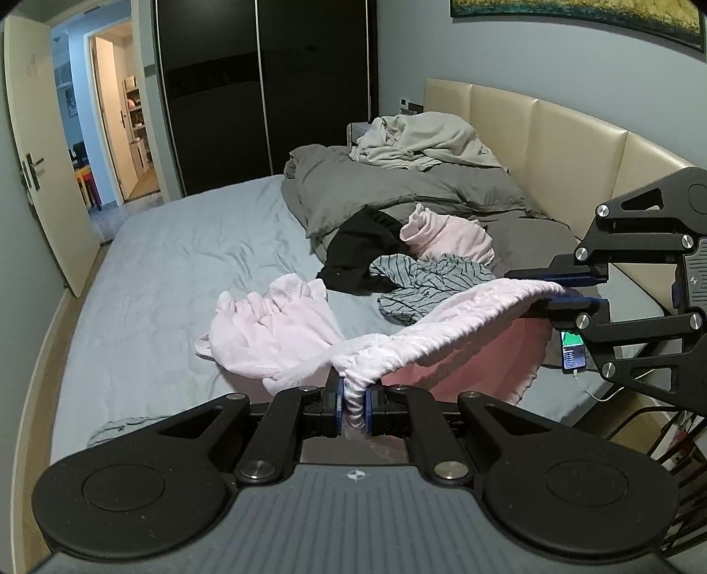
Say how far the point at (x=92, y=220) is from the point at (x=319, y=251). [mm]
about 3353 mm
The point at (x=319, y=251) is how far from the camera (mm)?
about 1086 mm
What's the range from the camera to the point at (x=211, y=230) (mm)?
about 1286 mm
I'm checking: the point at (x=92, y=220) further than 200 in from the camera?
no
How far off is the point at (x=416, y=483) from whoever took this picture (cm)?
about 5.7 cm
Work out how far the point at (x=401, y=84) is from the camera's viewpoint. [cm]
about 217.1 cm
